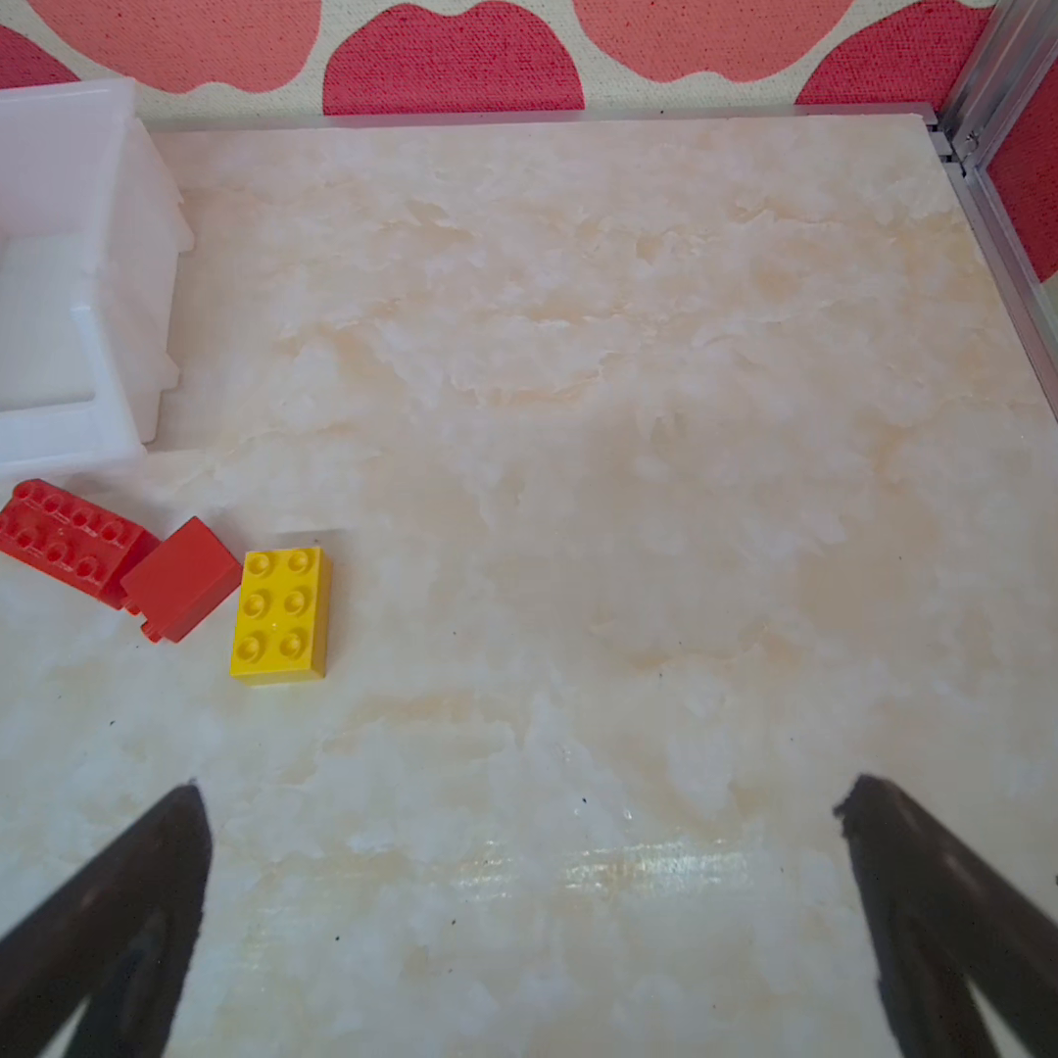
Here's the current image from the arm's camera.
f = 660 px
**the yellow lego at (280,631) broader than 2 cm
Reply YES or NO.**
YES.

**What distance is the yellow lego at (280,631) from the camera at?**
265 mm.

